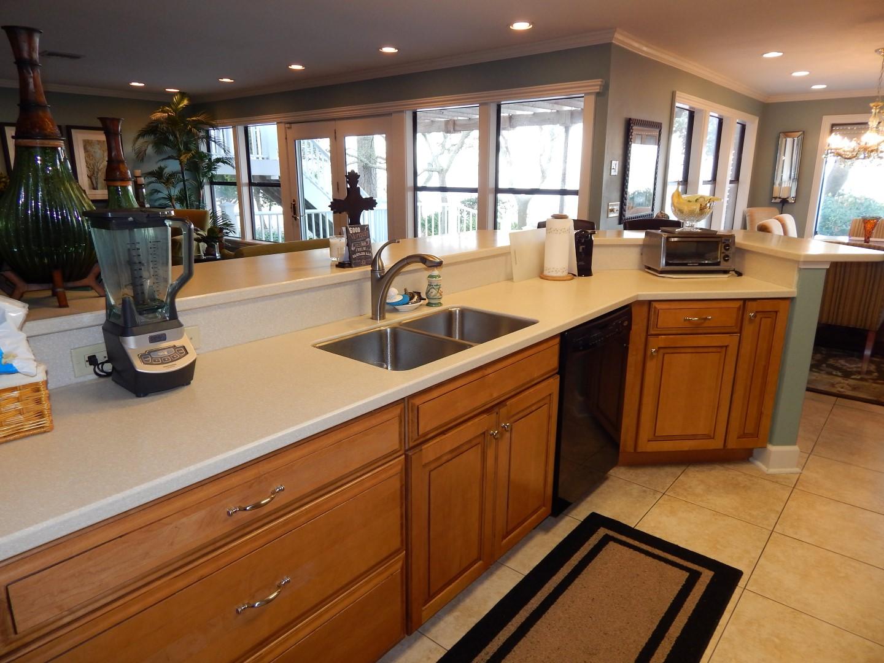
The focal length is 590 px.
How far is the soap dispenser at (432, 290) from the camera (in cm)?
238.9
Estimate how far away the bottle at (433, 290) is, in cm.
238.9
